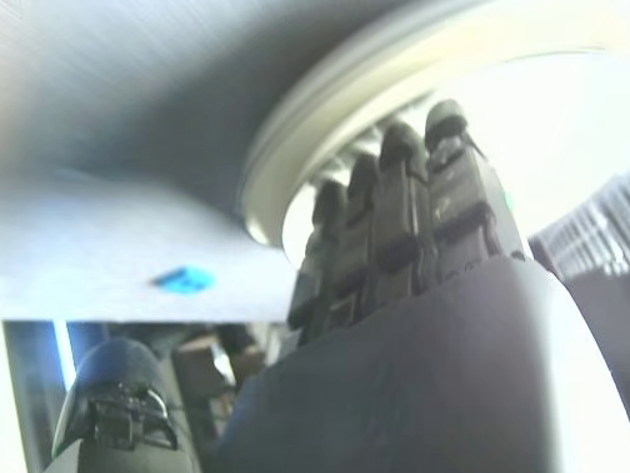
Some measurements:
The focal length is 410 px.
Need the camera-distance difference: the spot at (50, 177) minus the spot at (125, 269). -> about -103 mm
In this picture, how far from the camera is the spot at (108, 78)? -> about 127 mm
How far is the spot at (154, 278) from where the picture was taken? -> about 291 mm
